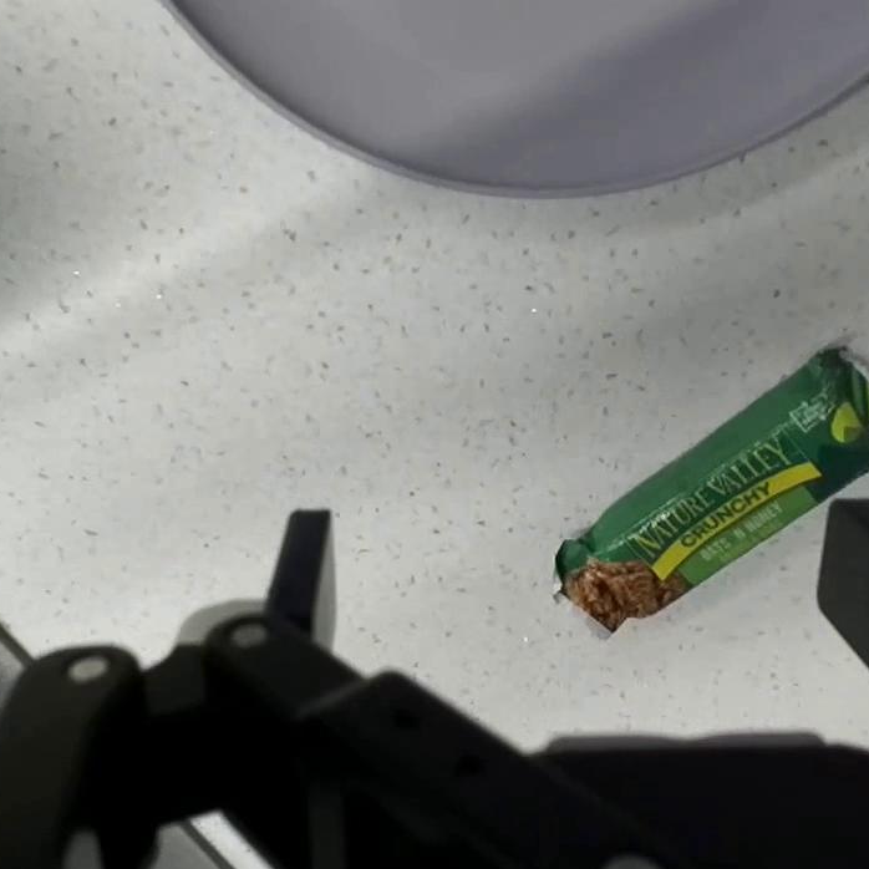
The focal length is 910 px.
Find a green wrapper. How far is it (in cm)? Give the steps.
Location: (817, 427)
Opposite edges: (692, 448), (760, 541)
Apparent size = sqrt((760 - 692)^2 + (541 - 448)^2) = 115 px
Physical size ≈ 4.0 cm
Distance = focal length * physical size / apparent size = 910 * 4.0 / 115 = 31.7 cm
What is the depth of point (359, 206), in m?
0.29
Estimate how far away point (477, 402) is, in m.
0.32
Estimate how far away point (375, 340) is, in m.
0.31
